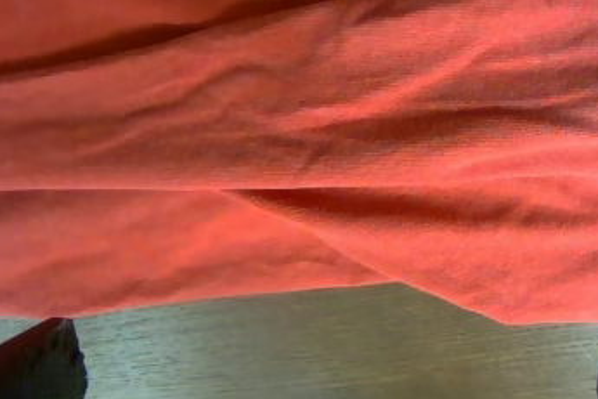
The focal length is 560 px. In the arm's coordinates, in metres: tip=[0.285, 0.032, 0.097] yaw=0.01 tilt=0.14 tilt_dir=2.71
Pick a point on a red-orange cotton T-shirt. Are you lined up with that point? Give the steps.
Red-orange cotton T-shirt: at (205, 66)
Spot straight below the gripper: (382, 134)
Offset right in the image: about -0.063 m
Offset up in the image: about 0.021 m
Image right, in the arm's axes = (cos(yaw), sin(yaw)) = (cos(0.01), sin(0.01)) = (1.000, 0.010)
Image up, in the arm's axes = (-sin(yaw), cos(yaw)) = (-0.010, 1.000)
Move = offset right * image right + offset up * image up = -0.063 * (1.000, 0.010) + 0.021 * (-0.010, 1.000) = (-0.063, 0.020) m
Goal = tip + move = (0.285, 0.032) + (-0.063, 0.020) = (0.222, 0.052) m
Distance to move = sqrt((-0.063)^2 + 0.020^2) = 0.066 m
Lined up (within 0.02 m)? 0.066 >= 0.02, so no
